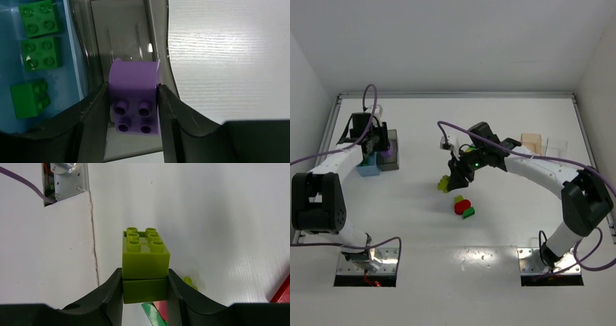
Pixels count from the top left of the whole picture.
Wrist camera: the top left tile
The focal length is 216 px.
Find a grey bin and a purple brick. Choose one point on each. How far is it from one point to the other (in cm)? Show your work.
Grey bin: at (122, 17), depth ≈ 23.8 cm
Purple brick: at (133, 100), depth ≈ 13.5 cm
Difference in the image plane ≈ 7.5 cm
Depth difference = 23.8 − 13.5 = 10.3 cm
Total distance = √(difference in the image plane² + depth difference²) = √(7.5² + 10.3²) = 12.7 cm
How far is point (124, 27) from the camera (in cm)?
23.9
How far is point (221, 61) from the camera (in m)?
0.255
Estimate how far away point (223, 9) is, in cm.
25.0
